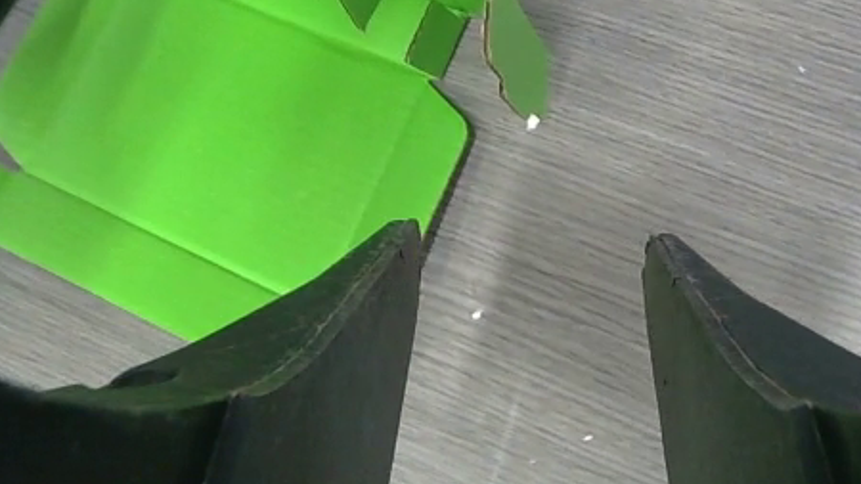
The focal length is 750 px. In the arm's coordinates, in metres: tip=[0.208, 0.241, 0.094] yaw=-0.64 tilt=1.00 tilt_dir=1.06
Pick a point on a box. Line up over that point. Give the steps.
Box: pixel (215, 119)
Where the gripper would land: (583, 246)
Offset right in the picture ≈ -0.119 m
Offset up in the picture ≈ 0.040 m
Picture right, in the arm's axes = (cos(yaw), sin(yaw)) = (cos(-0.64), sin(-0.64)) = (0.802, -0.597)
Picture up, in the arm's axes = (-sin(yaw), cos(yaw)) = (0.597, 0.802)
Move = offset right · picture right + offset up · picture up = -0.119 · (0.802, -0.597) + 0.040 · (0.597, 0.802) = (-0.072, 0.103) m
Target = tip + move = (0.208, 0.241) + (-0.072, 0.103) = (0.136, 0.344) m
Length of the move = √((-0.072)² + 0.103²) = 0.126 m
Lined up to begin with (within 0.02 m)? 0.126 ≥ 0.02, so no
